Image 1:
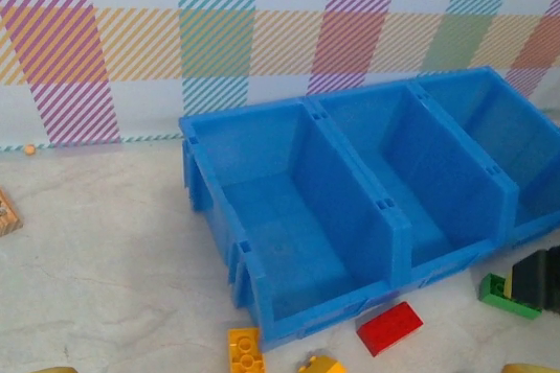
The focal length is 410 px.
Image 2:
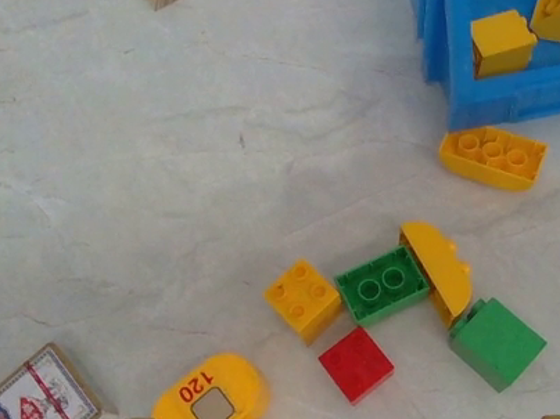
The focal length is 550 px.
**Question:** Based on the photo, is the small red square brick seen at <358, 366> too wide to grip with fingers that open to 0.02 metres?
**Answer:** Yes.

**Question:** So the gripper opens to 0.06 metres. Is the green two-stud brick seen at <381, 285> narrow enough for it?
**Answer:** Yes.

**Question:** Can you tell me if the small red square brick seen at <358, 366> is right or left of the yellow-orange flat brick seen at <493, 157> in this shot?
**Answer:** Left.

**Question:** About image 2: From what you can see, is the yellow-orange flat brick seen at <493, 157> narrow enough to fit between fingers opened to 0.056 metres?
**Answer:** Yes.

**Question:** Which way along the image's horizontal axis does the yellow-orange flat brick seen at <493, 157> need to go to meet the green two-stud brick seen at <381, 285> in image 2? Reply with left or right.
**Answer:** Left.

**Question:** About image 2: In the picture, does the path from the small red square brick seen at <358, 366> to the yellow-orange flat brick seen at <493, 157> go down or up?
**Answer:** Up.

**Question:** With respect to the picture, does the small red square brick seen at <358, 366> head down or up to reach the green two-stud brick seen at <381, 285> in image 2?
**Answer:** Up.

